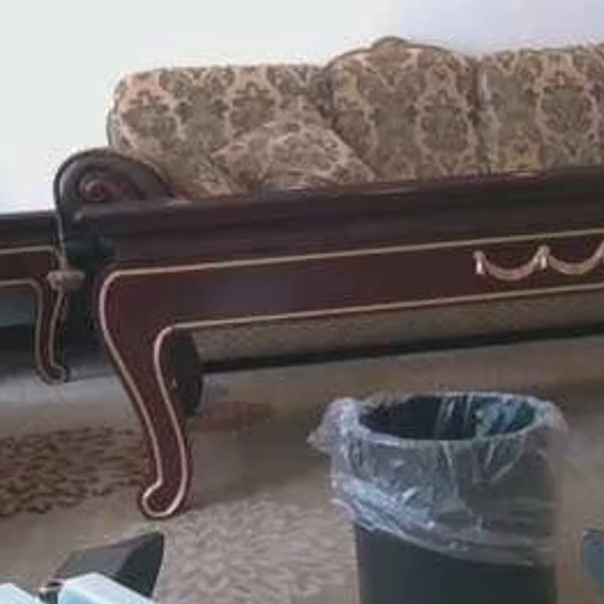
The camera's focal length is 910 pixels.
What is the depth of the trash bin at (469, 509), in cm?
89.3
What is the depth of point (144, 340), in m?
1.447
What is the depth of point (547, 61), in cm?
325.6
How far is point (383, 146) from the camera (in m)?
3.186
